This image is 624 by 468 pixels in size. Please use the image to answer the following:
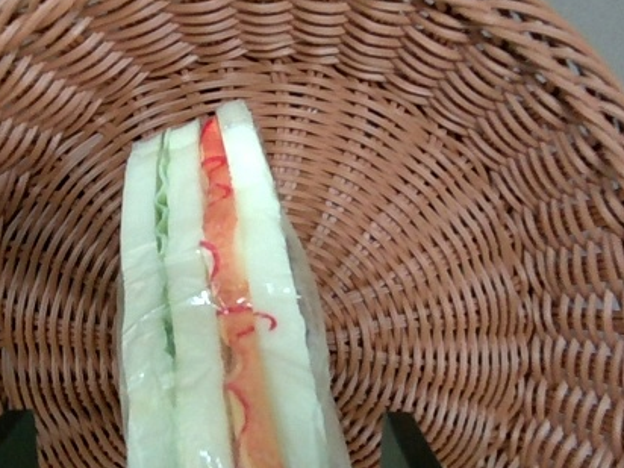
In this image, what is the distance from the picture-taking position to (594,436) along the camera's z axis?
22.7 cm

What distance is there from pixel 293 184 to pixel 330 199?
1.6cm

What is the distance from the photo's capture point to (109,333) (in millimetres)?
230

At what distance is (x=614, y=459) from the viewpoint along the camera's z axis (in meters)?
0.221

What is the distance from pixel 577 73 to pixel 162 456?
0.168m

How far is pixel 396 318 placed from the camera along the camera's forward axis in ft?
0.787

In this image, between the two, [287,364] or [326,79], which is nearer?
[287,364]

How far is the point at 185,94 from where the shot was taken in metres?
0.219

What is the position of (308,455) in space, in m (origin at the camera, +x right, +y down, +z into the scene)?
(-0.001, 0.051, 0.136)

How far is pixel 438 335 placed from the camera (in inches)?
9.49

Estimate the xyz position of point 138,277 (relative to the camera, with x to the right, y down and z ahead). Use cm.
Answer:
(-5.0, 1.3, 16.6)

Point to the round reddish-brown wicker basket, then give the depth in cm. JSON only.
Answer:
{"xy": [496, 135], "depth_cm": 22.2}

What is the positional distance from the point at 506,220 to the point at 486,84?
60 millimetres

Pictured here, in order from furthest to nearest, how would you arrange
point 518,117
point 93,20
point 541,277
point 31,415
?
point 541,277, point 518,117, point 93,20, point 31,415

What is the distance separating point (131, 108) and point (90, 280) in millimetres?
70

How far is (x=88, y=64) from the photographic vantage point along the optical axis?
196 mm

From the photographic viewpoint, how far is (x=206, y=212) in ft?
0.564

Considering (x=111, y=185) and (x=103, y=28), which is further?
(x=111, y=185)
